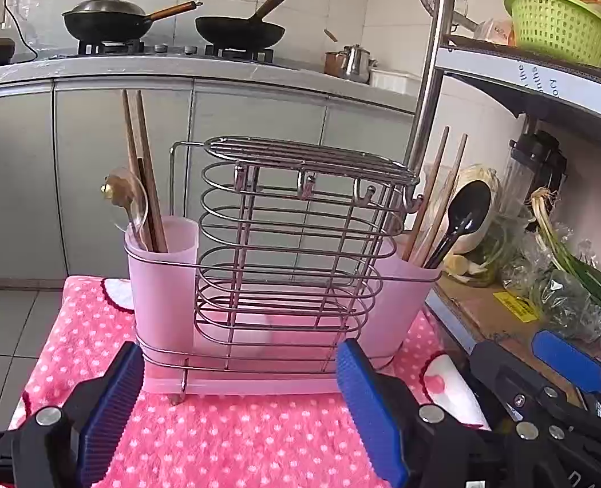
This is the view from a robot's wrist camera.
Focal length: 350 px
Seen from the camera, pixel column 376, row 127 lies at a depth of 111.4 cm.
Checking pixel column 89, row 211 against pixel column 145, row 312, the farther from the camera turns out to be pixel column 89, row 211.
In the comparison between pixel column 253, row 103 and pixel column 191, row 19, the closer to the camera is pixel column 253, row 103.
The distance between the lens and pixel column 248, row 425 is 30.5 cm.
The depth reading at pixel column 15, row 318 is 85.6 cm.
